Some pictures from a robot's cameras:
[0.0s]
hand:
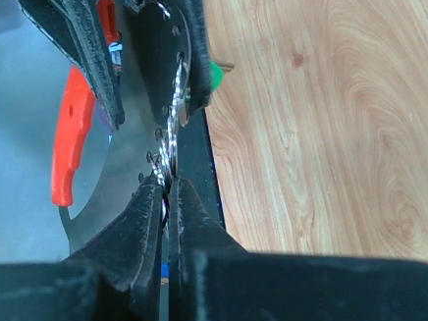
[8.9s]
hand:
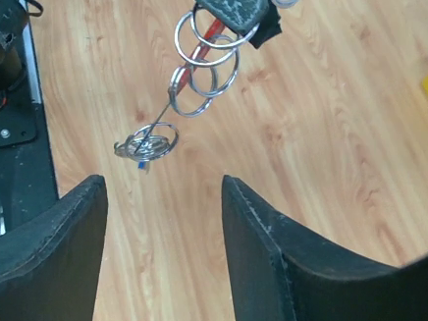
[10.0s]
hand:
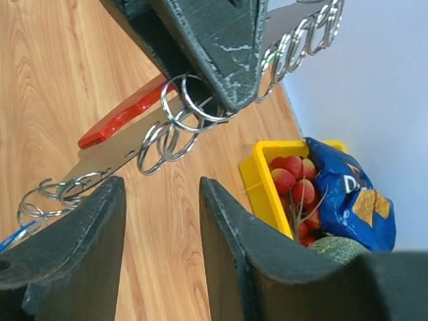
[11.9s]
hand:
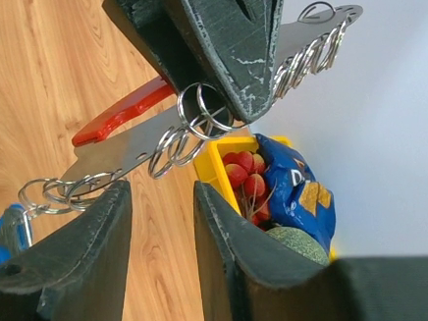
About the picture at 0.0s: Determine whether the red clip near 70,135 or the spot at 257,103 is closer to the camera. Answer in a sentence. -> Weighing the red clip near 70,135 against the spot at 257,103 for camera distance, the nearer is the red clip near 70,135.
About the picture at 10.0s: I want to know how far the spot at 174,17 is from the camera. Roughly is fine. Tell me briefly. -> The depth of the spot at 174,17 is 0.14 m.
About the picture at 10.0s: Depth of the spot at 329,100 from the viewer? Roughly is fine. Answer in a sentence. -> The camera sees the spot at 329,100 at a depth of 0.85 m.
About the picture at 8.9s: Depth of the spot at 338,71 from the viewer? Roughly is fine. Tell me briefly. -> The spot at 338,71 sits 0.60 m from the camera.
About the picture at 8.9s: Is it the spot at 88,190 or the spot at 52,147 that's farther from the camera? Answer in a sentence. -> Between the spot at 88,190 and the spot at 52,147, the greater distance from the camera belongs to the spot at 52,147.
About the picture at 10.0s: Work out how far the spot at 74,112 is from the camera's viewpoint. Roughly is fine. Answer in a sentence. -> The spot at 74,112 appears at a camera distance of 0.55 m.
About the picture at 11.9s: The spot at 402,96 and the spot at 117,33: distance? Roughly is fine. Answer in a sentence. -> The spot at 402,96 and the spot at 117,33 are 0.50 m apart.
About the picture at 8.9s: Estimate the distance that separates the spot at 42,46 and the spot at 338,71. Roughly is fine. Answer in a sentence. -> The segment joining the spot at 42,46 and the spot at 338,71 has a length of 0.41 m.
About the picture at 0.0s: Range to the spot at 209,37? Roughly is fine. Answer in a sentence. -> The spot at 209,37 appears at a camera distance of 0.52 m.
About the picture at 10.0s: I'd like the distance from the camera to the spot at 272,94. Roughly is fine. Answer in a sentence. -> The z-distance from the camera to the spot at 272,94 is 0.86 m.
